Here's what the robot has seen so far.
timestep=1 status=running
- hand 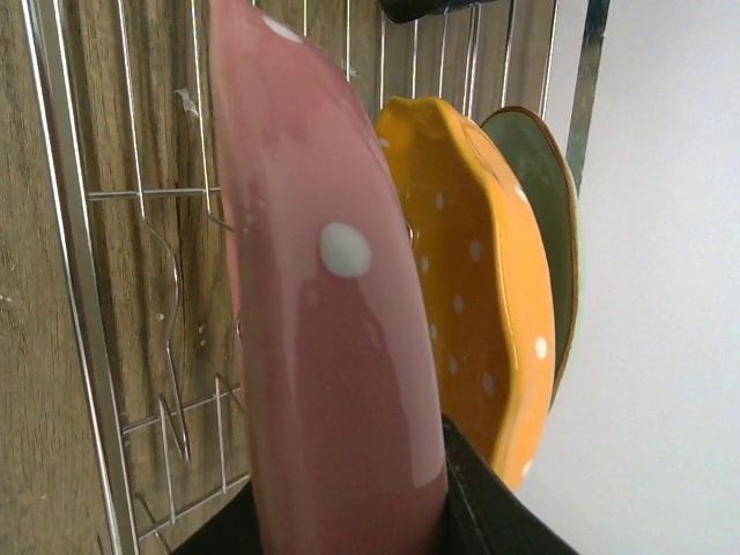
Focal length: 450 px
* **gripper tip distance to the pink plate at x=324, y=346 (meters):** 0.046
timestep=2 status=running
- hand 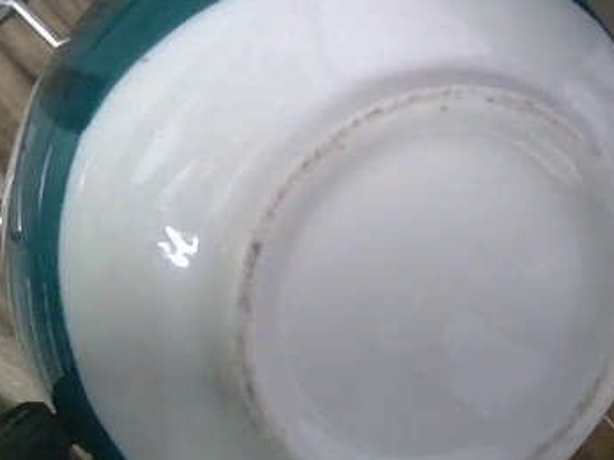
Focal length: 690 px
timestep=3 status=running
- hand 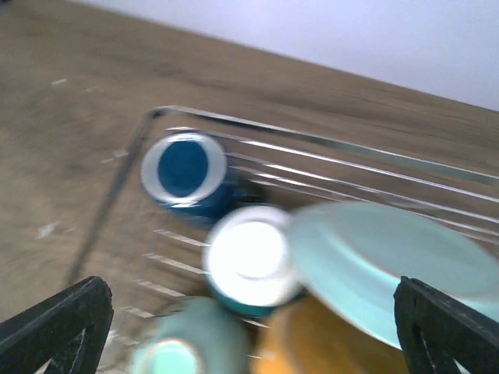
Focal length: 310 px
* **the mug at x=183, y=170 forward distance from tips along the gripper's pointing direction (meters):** 0.191
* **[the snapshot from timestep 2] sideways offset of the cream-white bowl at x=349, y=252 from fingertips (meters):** left: 0.005
